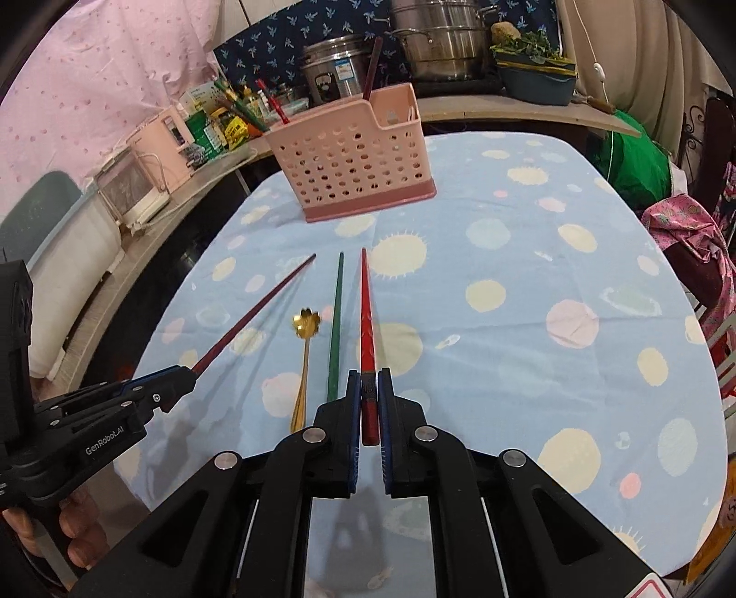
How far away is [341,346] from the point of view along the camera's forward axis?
0.785 feet

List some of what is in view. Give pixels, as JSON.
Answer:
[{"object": "bright red chopstick", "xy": [367, 318]}]

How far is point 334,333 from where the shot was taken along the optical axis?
25.0 centimetres

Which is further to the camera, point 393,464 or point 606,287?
point 606,287

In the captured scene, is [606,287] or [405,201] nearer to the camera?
[606,287]

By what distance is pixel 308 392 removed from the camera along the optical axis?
22.0cm

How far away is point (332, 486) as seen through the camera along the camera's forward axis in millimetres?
63

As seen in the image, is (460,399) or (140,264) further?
(140,264)

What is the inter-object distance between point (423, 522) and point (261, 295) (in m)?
0.28

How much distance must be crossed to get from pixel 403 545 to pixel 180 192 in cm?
83.7

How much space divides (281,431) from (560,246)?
308 mm

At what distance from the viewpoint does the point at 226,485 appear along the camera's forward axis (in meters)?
0.05

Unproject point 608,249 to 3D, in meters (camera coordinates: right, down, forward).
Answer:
(0.250, -0.062, 0.216)

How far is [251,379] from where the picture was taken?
243 millimetres

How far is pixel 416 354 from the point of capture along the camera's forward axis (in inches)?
8.48

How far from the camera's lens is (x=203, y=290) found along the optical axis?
0.36 meters

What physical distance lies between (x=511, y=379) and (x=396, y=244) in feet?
0.61

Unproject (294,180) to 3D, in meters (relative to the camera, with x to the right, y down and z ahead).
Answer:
(-0.099, -0.170, 0.339)
